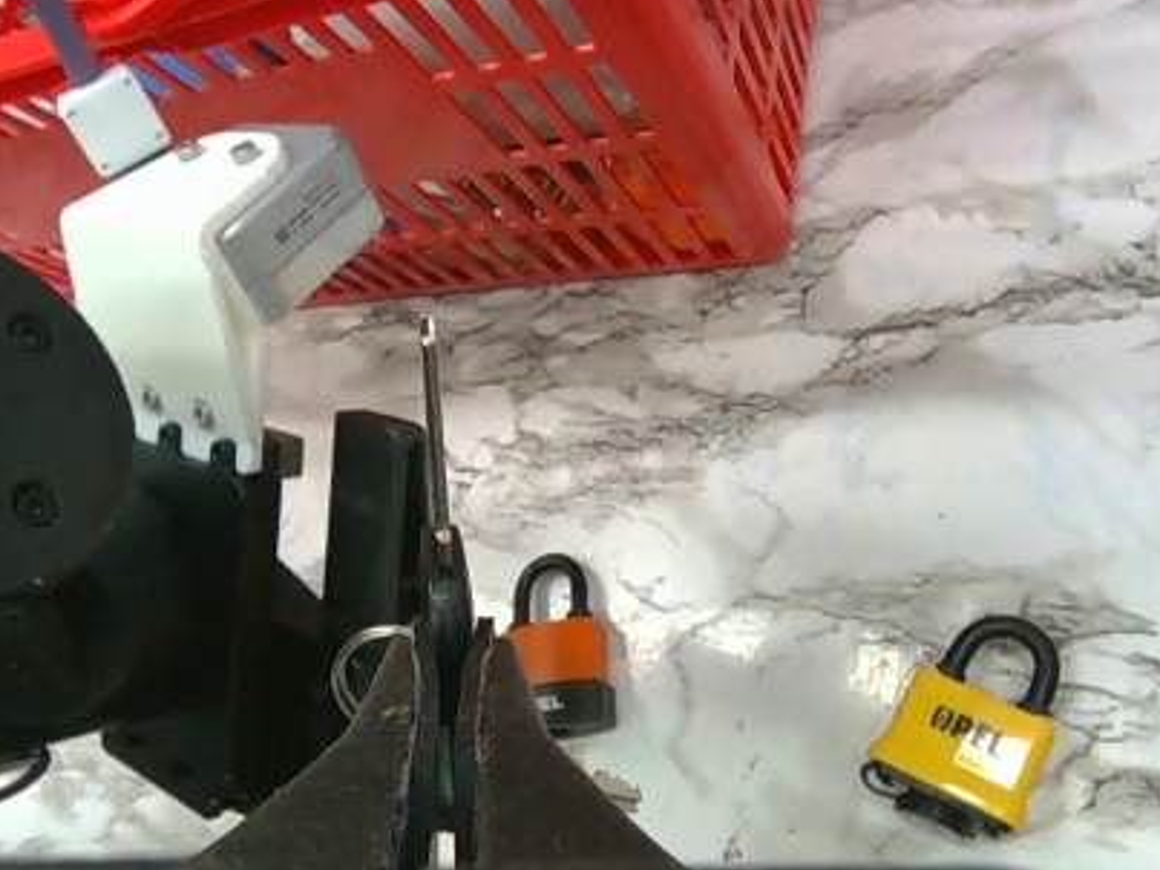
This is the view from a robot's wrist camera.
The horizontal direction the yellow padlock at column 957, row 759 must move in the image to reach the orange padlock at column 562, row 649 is left.
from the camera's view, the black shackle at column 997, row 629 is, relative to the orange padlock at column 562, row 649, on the right.
